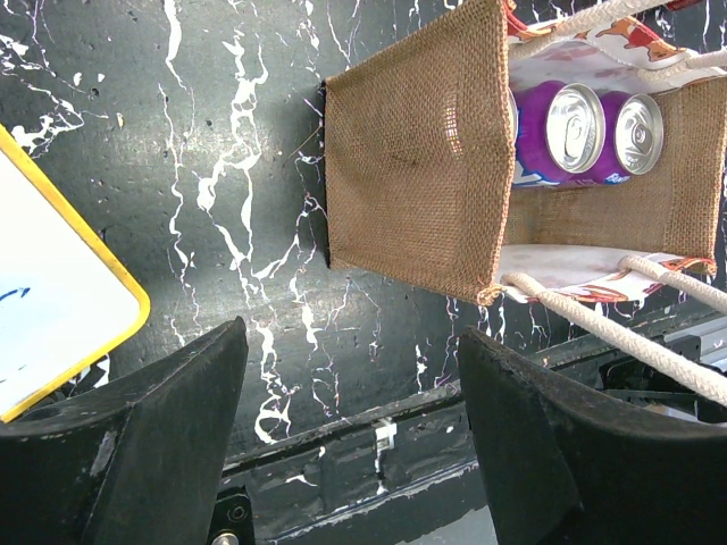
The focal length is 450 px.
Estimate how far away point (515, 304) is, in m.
0.429
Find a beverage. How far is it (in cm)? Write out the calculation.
Pixel: (561, 131)
Opposite edges: (559, 183), (560, 81)
Span in the image = sqrt((560 - 559)^2 + (183 - 81)^2) = 102 px
Real span ≈ 6.2 cm
Distance from the camera = focal length * real span / span in the image = 450 * 6.2 / 102 = 27.4 cm
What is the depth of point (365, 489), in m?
0.374
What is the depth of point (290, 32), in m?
0.298
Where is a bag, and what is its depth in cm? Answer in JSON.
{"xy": [425, 212], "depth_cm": 23.7}
